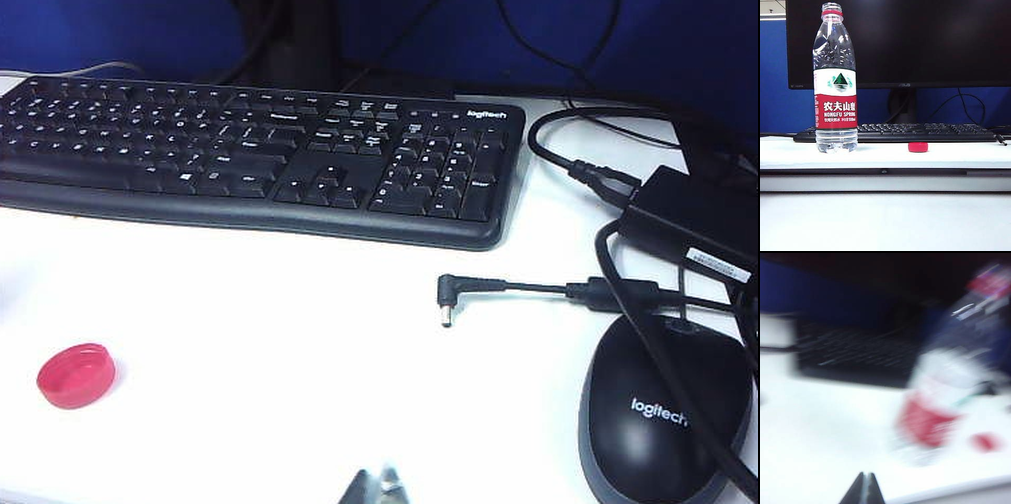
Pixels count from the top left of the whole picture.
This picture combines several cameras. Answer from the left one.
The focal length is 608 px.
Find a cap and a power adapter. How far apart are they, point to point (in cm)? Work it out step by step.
Cap: pixel (76, 375), depth ≈ 29.2 cm
Power adapter: pixel (746, 247), depth ≈ 34.5 cm
Gap across the image ≈ 35.2 cm
Depth gap = 34.5 − 29.2 = 5.3 cm
Distance = √(gap across the image² + depth gap²) = √(35.2² + 5.3²) = 35.6 cm
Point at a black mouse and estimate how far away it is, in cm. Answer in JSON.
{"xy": [665, 421], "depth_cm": 22.7}
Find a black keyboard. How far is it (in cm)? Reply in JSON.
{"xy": [252, 153], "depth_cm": 43.5}
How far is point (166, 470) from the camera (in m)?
0.259
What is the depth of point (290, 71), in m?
0.520
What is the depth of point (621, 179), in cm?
40.6
